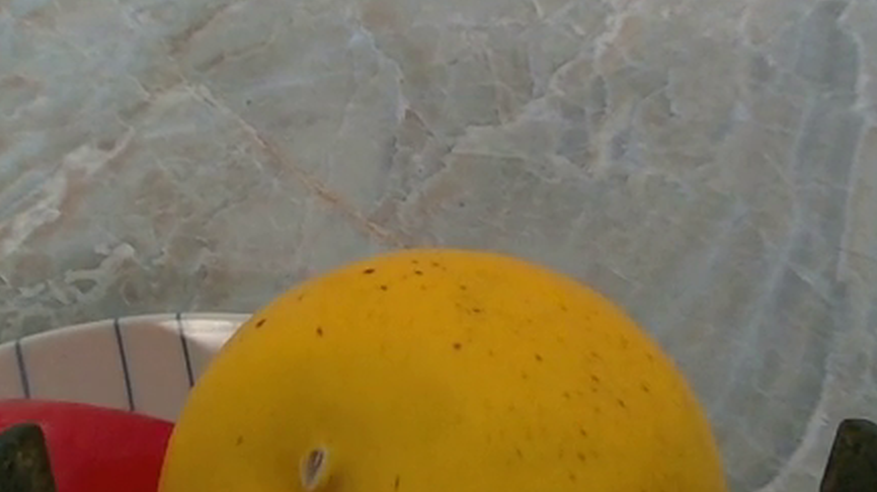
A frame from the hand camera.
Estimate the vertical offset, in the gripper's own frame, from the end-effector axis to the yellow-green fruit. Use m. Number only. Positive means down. -0.010
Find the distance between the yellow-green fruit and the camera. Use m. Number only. 0.082
